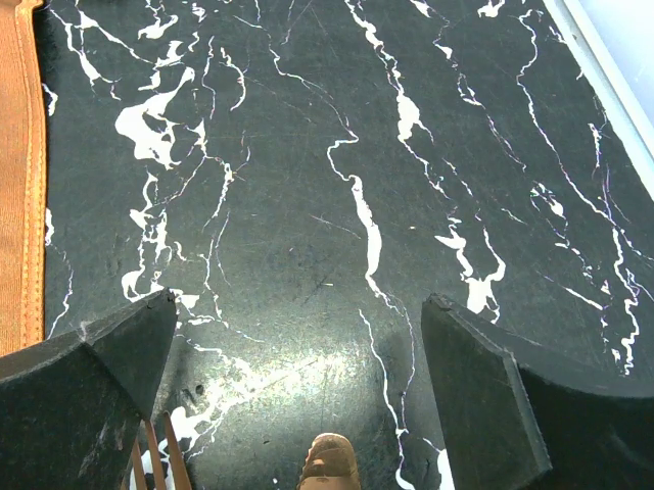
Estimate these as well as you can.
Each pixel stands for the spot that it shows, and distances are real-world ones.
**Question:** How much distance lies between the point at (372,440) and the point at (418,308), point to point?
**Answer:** Around 2.2 inches

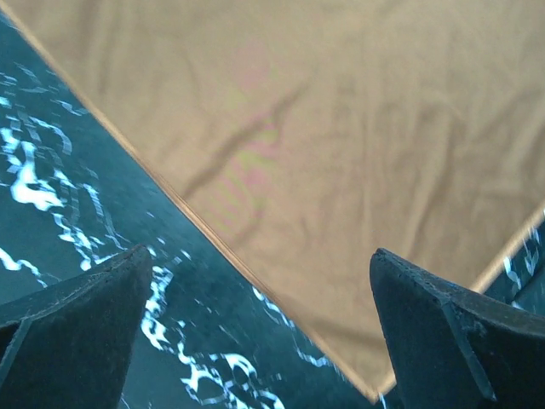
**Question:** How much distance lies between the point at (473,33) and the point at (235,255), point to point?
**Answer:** Around 11.9 inches

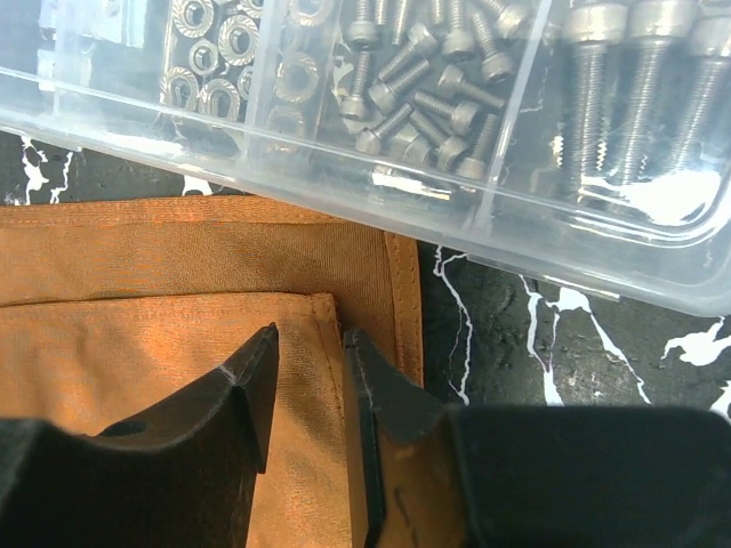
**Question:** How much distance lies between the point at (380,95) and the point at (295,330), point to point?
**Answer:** Around 3.0 inches

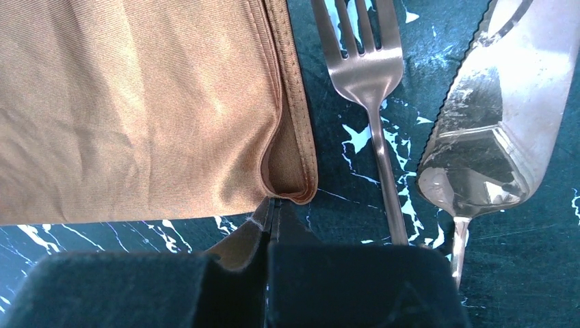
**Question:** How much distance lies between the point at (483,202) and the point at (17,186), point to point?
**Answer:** Around 11.2 inches

